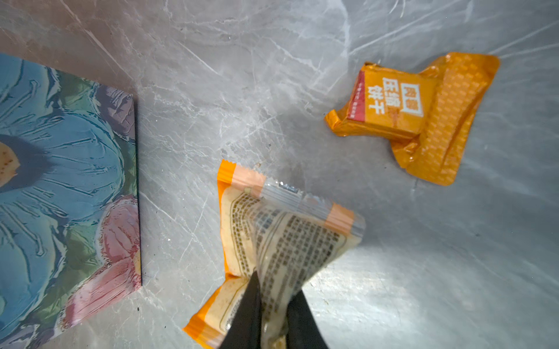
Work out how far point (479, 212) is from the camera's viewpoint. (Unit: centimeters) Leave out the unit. 11.2
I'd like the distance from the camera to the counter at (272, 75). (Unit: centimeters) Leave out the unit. 16.1
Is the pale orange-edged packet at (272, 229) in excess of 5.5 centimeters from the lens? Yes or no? yes
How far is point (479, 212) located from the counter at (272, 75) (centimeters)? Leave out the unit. 16.0
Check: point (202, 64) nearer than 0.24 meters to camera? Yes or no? yes
